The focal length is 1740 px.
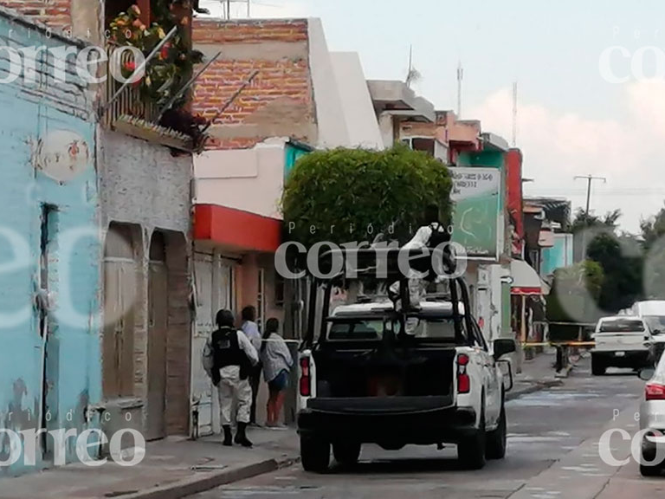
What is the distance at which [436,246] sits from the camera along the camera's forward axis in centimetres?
2032

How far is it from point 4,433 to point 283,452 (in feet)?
18.3

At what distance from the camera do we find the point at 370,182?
2927 cm

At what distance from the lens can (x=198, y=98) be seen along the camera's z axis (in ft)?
114

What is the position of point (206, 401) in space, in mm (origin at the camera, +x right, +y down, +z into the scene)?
(-1822, 2198, 25171)

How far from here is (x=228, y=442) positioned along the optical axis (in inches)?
904

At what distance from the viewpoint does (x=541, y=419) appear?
3061 centimetres

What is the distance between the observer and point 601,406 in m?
34.8

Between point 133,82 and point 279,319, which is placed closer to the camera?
point 133,82

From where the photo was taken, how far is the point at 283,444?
23.6 m

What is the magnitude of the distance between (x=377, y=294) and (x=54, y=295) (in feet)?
32.6

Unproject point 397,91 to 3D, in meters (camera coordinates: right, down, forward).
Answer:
(1.60, -3.92, 43.10)

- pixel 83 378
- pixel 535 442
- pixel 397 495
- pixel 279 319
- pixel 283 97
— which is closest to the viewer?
pixel 397 495

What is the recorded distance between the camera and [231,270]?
89.8 ft

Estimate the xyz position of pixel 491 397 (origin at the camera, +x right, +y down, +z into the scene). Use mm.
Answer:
(1881, 1748, 20526)

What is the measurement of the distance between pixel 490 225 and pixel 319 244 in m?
19.4

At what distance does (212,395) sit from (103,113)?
20.2 feet

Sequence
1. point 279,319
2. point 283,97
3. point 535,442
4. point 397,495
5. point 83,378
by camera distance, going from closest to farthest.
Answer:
point 397,495 < point 83,378 < point 535,442 < point 279,319 < point 283,97

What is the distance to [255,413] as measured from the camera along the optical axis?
27220 mm

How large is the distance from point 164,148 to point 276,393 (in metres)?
4.39

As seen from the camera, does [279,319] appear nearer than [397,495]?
No

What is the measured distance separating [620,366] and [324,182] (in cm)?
2584

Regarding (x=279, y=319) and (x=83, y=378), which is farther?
(x=279, y=319)
